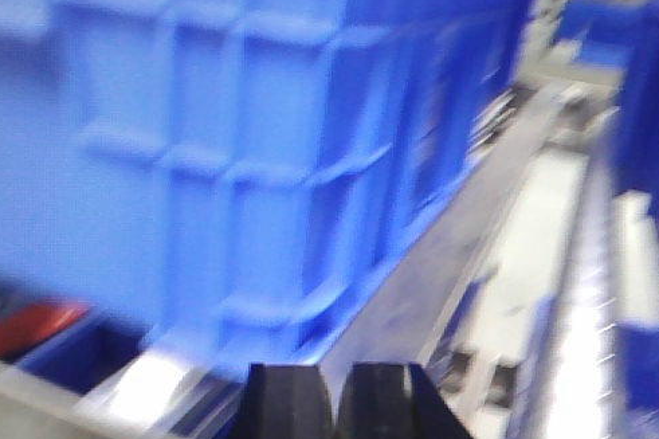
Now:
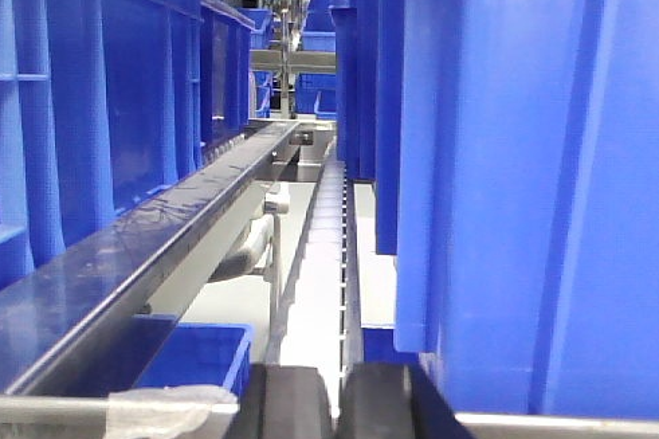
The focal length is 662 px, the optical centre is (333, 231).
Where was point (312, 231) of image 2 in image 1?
[574, 270]
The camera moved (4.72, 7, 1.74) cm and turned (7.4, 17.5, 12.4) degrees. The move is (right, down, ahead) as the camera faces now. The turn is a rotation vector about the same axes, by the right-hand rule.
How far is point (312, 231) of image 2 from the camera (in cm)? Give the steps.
Same point in image 1: (574, 270)
Lens distortion: small
Corrected for the turn = (574, 270) rotated by (-7.4, -17.5, -12.4) degrees = (376, 323)
Disparity in y = 323 - 231 = 92 px
Pixels from centre = 323 - 231 = 92 px
Depth = (focal length * move down - pixels from centre * move ahead) / disparity = (662 * 7 - 92 * 1.74) / 92 = (4634 - 160.08) / 92 = 4473.92 / 92 = 48.6 cm
